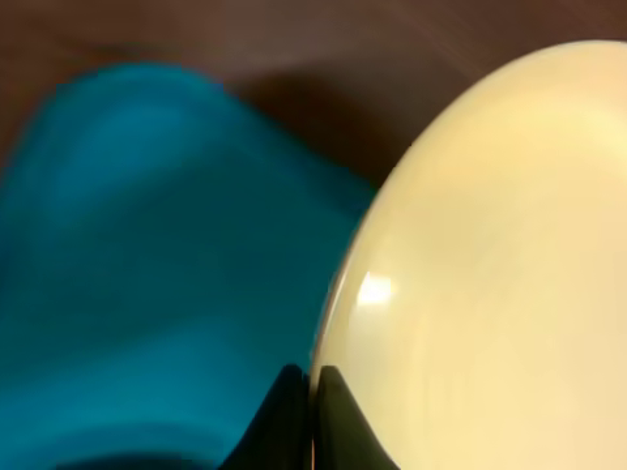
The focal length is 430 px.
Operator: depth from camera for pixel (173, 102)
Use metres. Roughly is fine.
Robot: 0.19 metres
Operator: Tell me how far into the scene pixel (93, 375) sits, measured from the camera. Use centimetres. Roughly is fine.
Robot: 19 centimetres
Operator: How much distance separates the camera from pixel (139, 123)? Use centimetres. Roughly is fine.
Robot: 19 centimetres
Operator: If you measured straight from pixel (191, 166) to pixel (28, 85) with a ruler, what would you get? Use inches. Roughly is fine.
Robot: 3 inches
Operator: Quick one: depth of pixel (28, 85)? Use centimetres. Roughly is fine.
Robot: 17 centimetres
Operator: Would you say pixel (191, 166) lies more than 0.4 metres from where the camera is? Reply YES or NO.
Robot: NO
